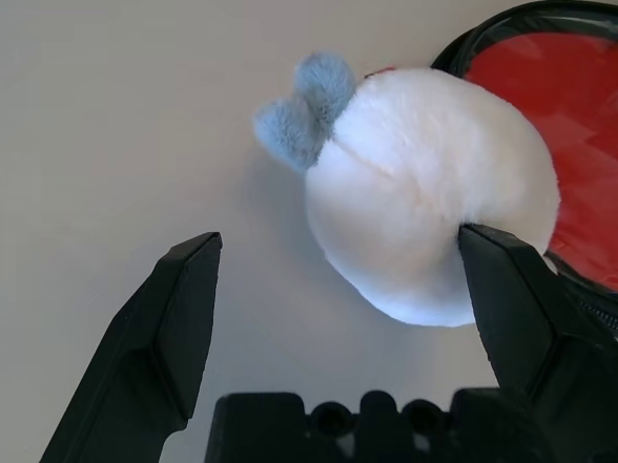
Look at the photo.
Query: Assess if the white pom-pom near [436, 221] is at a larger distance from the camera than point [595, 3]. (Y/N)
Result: N.
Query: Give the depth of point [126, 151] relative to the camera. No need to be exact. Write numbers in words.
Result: Eighteen centimetres.
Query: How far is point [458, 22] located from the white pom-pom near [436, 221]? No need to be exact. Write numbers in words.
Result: Eighteen centimetres.
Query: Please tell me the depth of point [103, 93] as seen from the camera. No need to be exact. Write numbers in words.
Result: Nineteen centimetres.
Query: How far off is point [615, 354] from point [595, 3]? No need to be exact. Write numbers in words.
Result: Twenty-four centimetres.
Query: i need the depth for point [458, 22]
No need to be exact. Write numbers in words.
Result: Twenty-four centimetres.
